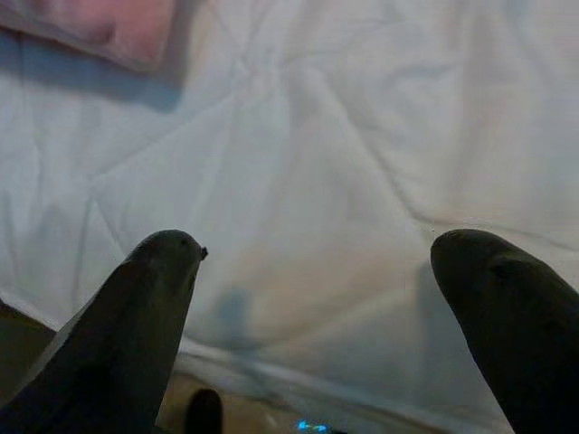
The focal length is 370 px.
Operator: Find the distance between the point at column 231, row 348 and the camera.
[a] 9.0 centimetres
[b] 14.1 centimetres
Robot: b
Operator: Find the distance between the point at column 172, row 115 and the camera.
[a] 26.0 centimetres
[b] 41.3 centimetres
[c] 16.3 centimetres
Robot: c
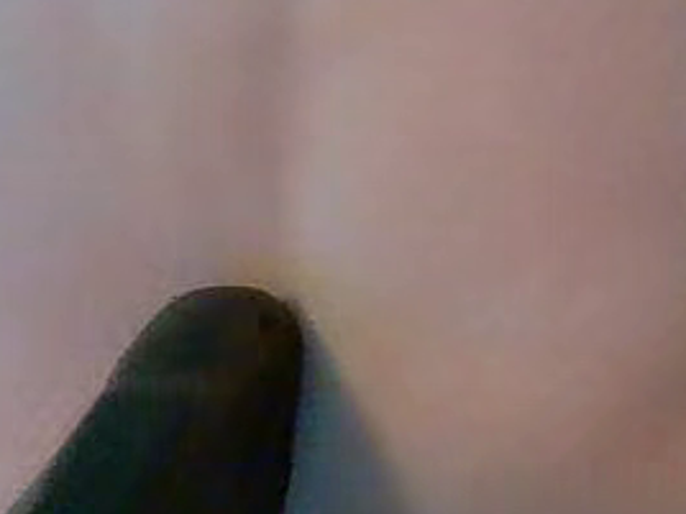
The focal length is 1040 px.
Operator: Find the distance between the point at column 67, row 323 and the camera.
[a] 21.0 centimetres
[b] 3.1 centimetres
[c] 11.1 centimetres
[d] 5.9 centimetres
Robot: c
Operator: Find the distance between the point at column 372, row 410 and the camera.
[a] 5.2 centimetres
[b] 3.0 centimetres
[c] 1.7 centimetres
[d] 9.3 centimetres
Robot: d
